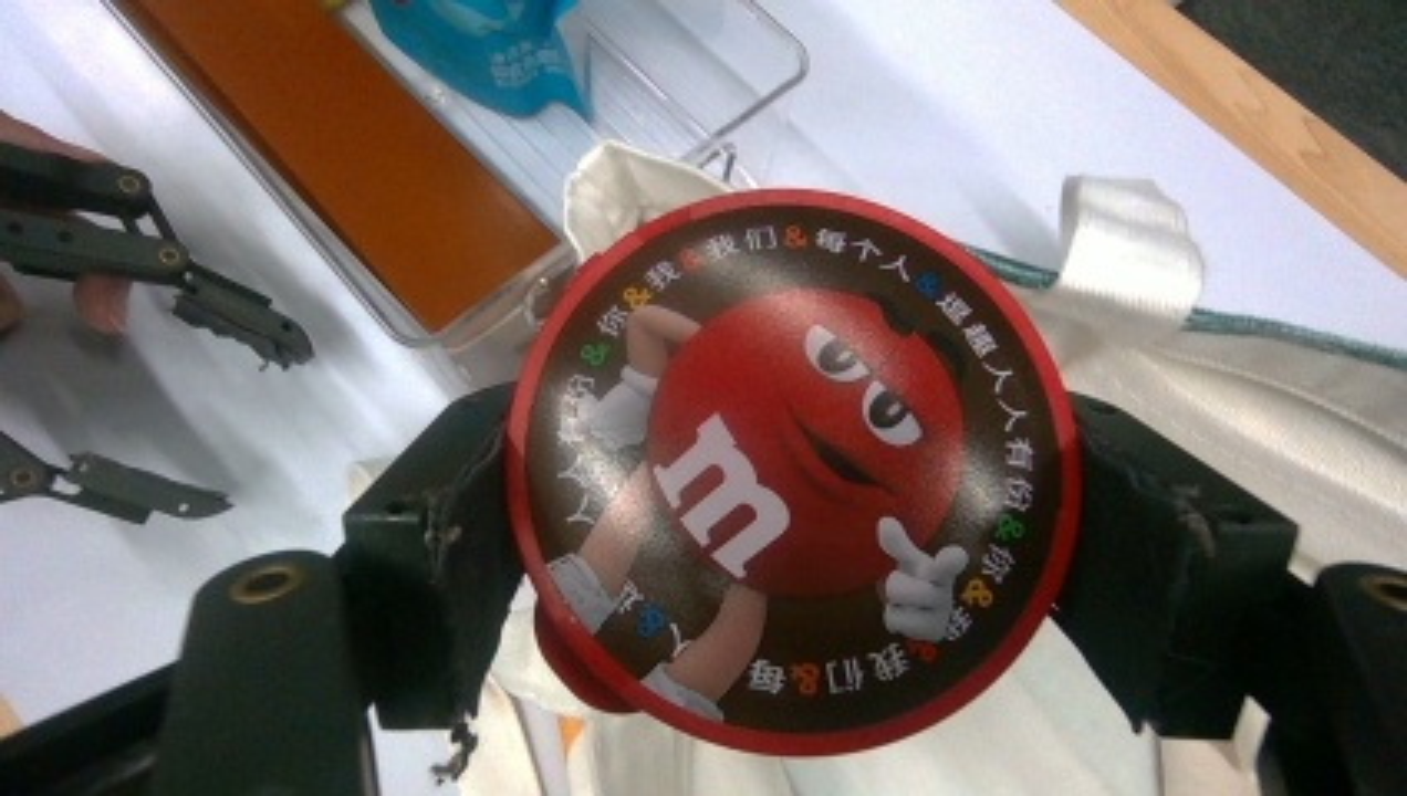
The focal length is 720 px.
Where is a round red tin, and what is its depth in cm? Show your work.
Pixel: (798, 482)
Edges: (509, 472), (1073, 472)
Span in pixels = 1073 - 509 = 564 px
Physical span ≈ 6.4 cm
Depth = focal length * physical span / span in pixels = 720 * 6.4 / 564 = 8.2 cm
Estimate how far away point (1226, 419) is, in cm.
16.0
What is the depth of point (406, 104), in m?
0.230
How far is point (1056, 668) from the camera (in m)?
0.252
